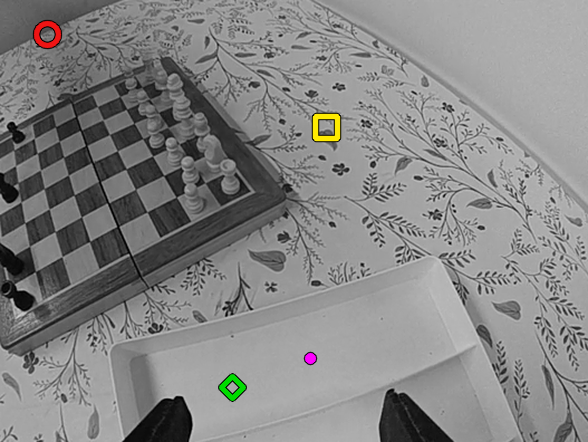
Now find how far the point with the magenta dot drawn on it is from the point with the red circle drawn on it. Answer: About 29.0 in.
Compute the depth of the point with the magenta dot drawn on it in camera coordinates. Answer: 10.9 in or so.
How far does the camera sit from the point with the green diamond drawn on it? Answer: 10.3 in from the camera.
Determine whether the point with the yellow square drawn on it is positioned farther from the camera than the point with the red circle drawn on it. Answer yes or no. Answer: no
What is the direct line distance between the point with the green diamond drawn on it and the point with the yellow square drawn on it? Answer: Best guess: 11.4 in.
